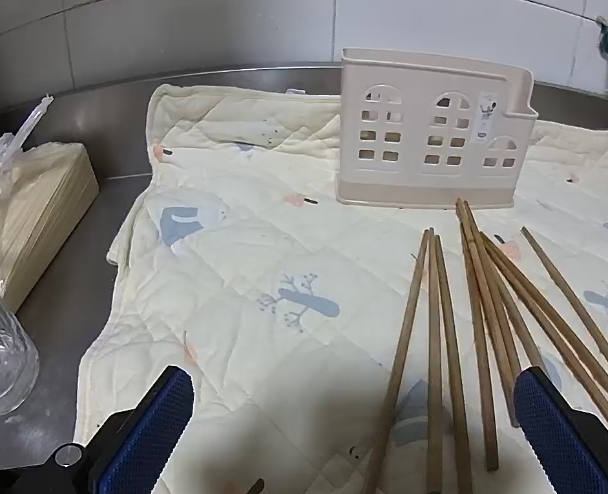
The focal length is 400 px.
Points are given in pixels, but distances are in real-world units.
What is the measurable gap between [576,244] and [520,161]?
0.103 m

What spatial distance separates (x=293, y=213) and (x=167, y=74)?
23.0 cm

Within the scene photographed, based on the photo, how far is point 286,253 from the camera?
0.330 metres

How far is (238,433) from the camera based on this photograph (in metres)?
0.204

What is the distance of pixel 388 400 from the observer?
0.721ft

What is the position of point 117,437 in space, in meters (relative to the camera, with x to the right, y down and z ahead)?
(-0.043, 0.042, 0.075)

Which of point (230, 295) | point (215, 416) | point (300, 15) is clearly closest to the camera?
point (215, 416)

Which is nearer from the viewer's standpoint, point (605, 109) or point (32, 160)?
point (32, 160)

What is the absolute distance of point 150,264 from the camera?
31.2cm

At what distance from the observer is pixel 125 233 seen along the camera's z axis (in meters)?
0.321

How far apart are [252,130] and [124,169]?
181 mm

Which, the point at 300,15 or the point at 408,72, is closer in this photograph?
the point at 408,72

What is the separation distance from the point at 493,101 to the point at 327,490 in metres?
0.327

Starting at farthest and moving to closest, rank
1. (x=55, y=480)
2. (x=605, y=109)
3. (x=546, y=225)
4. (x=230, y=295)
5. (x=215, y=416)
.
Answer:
1. (x=605, y=109)
2. (x=546, y=225)
3. (x=230, y=295)
4. (x=215, y=416)
5. (x=55, y=480)

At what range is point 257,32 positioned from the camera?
1.318 feet

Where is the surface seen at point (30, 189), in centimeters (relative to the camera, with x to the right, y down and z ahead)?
(-28.4, -6.0, 33.5)

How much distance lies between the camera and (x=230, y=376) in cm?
23.5

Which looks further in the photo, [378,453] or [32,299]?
[32,299]

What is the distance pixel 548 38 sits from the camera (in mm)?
392

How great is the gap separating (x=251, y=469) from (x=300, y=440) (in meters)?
0.032

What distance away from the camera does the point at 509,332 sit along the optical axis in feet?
0.807

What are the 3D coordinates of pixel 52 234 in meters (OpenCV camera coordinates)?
(-0.252, -0.014, 0.339)

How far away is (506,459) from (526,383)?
0.130 metres
